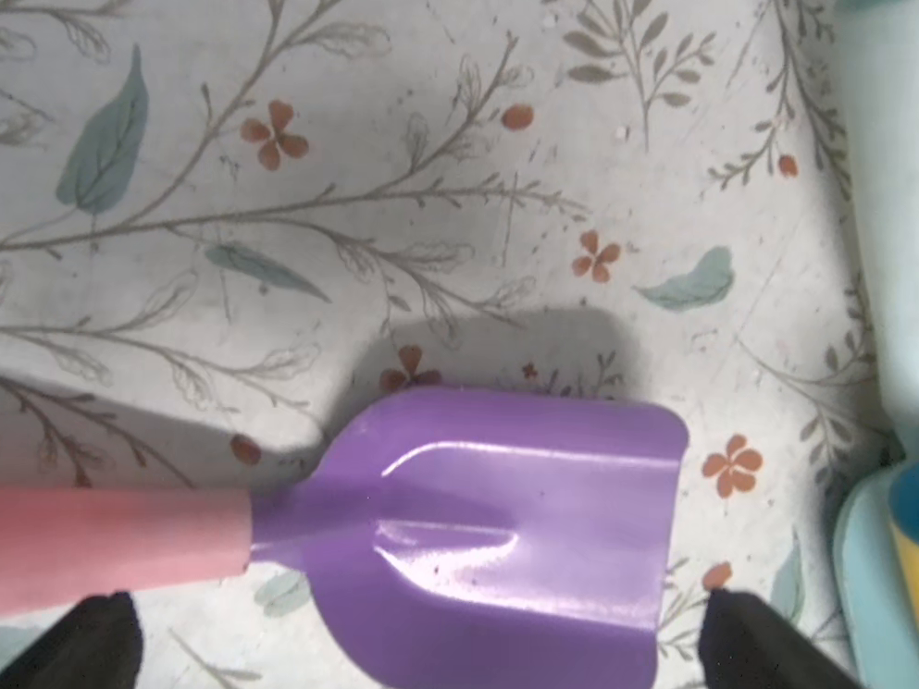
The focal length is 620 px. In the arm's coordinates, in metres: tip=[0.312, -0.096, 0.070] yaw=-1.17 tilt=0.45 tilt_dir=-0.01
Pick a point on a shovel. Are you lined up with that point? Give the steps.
Shovel: pixel (477, 525)
Going straight down, the gripper lands at: (369, 490)
Error right in the image: about 0.025 m
Error up in the image: about -0.008 m
Image right, in the arm's axes = (cos(yaw), sin(yaw)) = (cos(-1.17), sin(-1.17)) = (0.390, -0.921)
Image up, in the arm's axes = (-sin(yaw), cos(yaw)) = (0.921, 0.390)
Move = error right * image right + error up * image up = 0.025 * (0.390, -0.921) + (-0.008) * (0.921, 0.390) = (0.002, -0.026) m
Goal = tip + move = (0.312, -0.096) + (0.002, -0.026) = (0.314, -0.122) m
Distance to move = sqrt(0.002^2 + (-0.026)^2) = 0.026 m
Lined up (within 0.02 m)? 0.026 >= 0.02, so no
